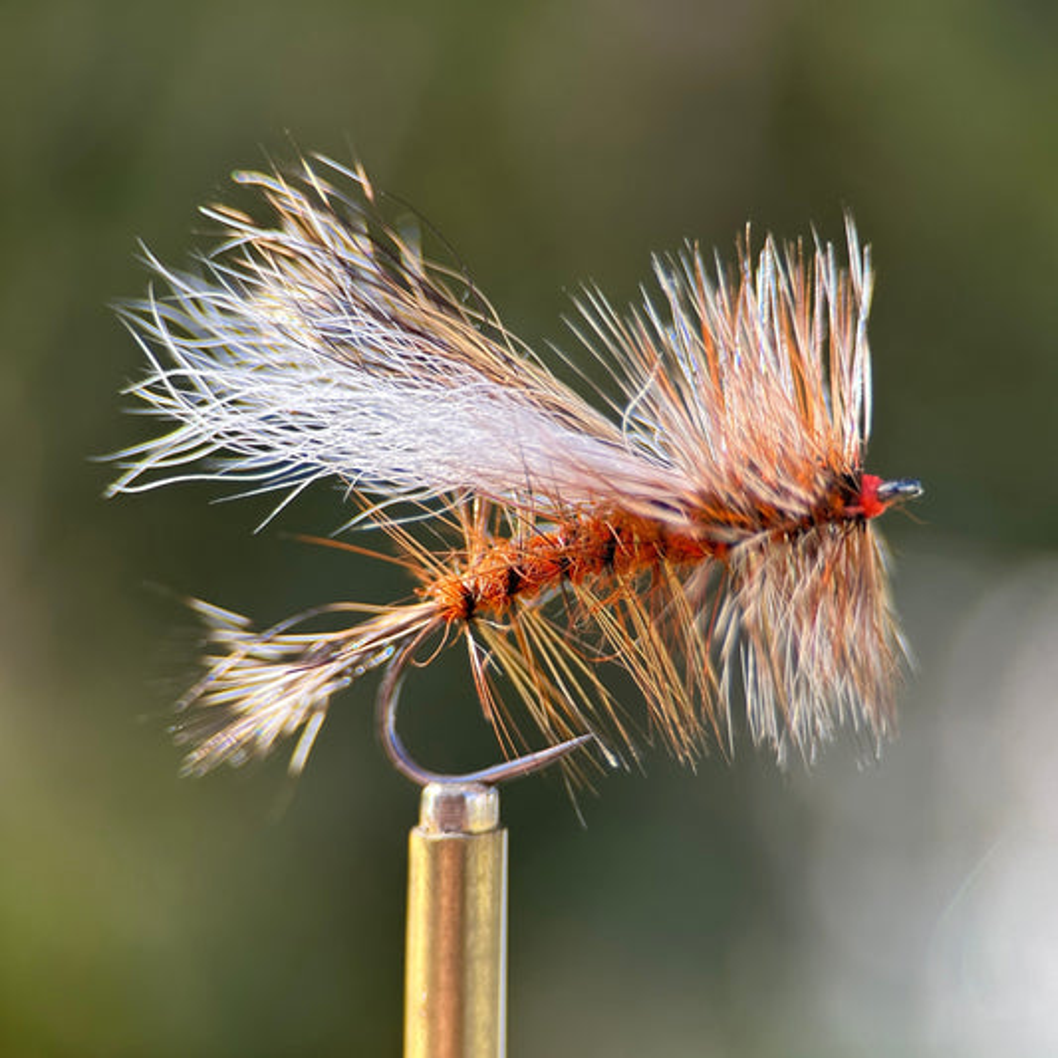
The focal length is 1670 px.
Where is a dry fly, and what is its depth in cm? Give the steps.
Pixel: (534, 481)
Edges: (135, 386), (886, 576)
Apparent size = sqrt((886 - 135)^2 + (576 - 386)^2) = 775 px
True size: about 2.7 cm
Depth = focal length * true size / apparent size = 1670 * 2.7 / 775 = 5.8 cm
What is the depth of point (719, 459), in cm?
5.5
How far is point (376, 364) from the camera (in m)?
0.059
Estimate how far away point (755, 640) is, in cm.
5.6
